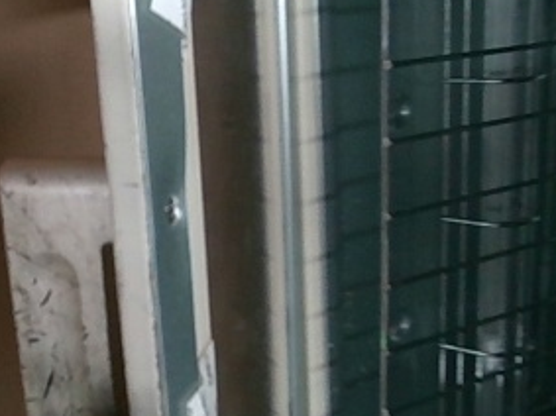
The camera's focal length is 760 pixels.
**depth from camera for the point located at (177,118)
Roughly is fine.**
~139 mm

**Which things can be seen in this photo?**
A cream-edged panel, a small fastener, thin dark bars, pale vertical strips and a scuffed whitish object.

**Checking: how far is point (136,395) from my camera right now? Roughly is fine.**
~133 mm

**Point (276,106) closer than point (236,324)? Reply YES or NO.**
YES

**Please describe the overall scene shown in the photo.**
The photo is a close view of a dark greenish surface crossed by thin dark bars on the right, with pale vertical strips near the middle. To the left stands a cream-edged panel with a blue-green face, and a scuffed whitish object is visible at the far left against a brown background.

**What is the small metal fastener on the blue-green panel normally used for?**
A fastener of this kind is normally used to hold parts together.

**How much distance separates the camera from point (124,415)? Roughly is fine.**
~151 mm

